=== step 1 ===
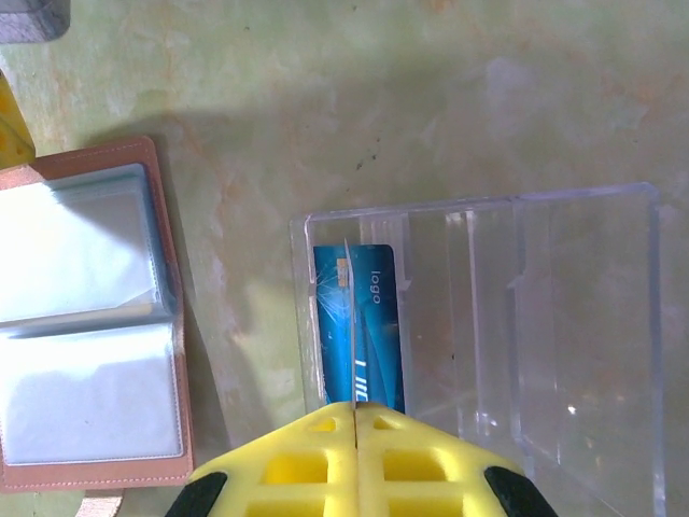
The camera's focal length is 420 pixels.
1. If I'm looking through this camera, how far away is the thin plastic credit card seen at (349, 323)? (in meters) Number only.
0.157
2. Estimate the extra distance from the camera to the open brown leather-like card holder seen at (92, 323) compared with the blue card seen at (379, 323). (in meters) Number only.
0.043
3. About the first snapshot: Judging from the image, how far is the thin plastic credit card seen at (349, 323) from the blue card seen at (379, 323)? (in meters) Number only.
0.015
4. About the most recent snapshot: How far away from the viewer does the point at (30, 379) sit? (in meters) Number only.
0.201
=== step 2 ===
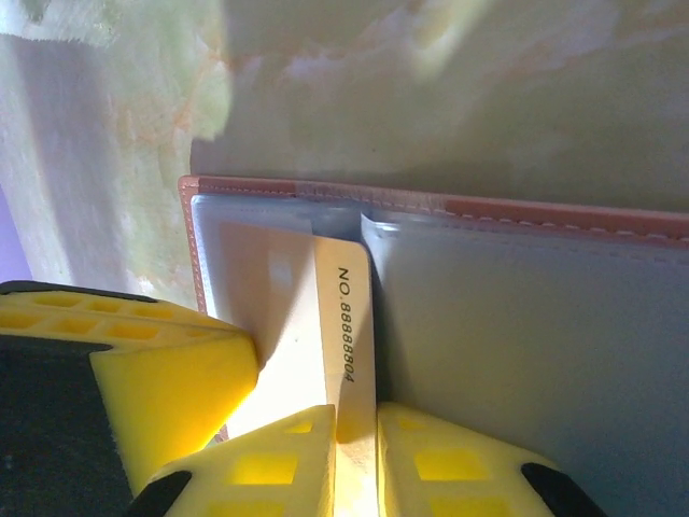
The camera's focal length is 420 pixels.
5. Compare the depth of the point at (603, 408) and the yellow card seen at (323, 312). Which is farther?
yellow card seen at (323, 312)
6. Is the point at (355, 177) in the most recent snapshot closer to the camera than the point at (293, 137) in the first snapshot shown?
yes
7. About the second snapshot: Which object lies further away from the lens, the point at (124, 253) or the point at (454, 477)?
point at (124, 253)
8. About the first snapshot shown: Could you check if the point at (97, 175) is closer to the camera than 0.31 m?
yes
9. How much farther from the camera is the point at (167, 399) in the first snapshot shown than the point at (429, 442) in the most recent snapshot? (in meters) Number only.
0.119
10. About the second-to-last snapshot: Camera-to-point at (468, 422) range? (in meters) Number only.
0.185
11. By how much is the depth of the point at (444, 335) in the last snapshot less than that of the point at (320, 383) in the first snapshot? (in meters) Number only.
0.112
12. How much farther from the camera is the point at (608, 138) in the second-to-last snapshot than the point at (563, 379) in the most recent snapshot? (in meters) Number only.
0.102
